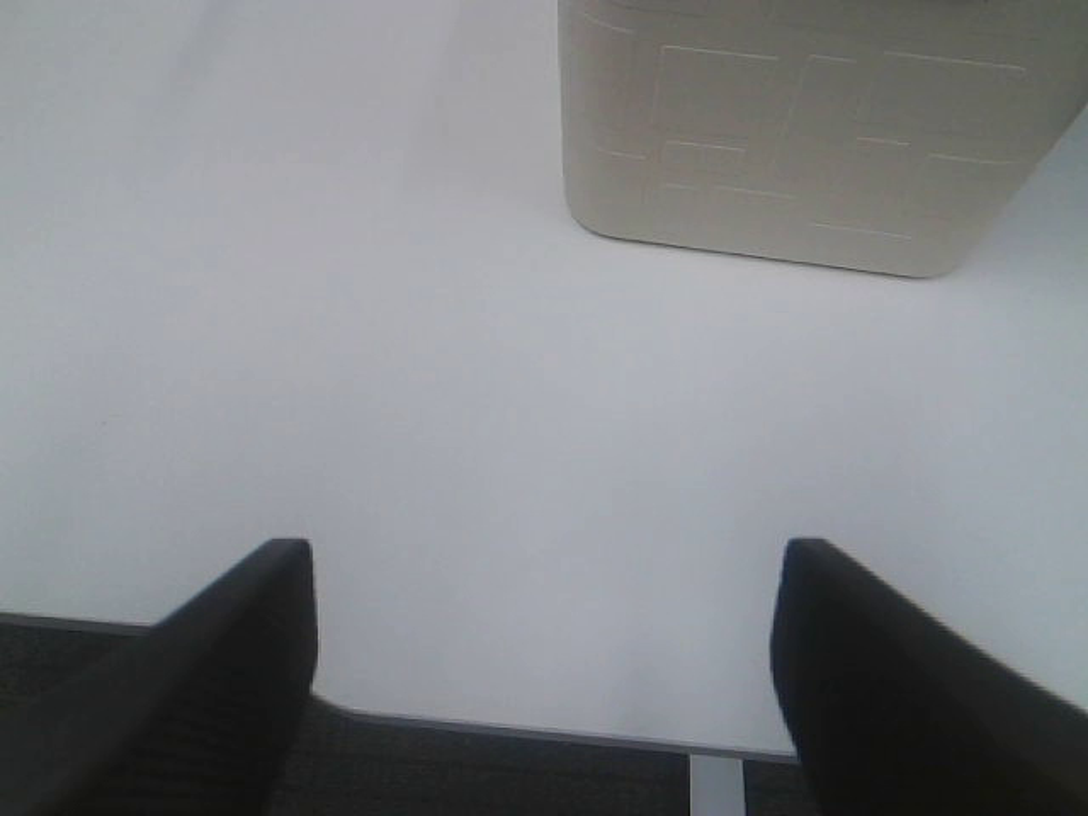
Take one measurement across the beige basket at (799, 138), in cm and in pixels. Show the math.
Actual size ≈ 19.6 cm
Edge pixels: (563, 139), (1059, 139)
Size in the image = 1059 − 563 = 496 px
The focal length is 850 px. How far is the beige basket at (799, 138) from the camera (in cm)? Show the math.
Depth = focal length × actual size / size in the image = 850 × 19.6 / 496 = 33.6 cm
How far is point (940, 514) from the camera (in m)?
0.345
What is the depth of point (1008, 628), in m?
0.318
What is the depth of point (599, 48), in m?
0.325
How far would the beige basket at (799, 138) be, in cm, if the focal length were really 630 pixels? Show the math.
Depth = focal length × actual size / size in the image = 630 × 19.6 / 496 = 24.9 cm
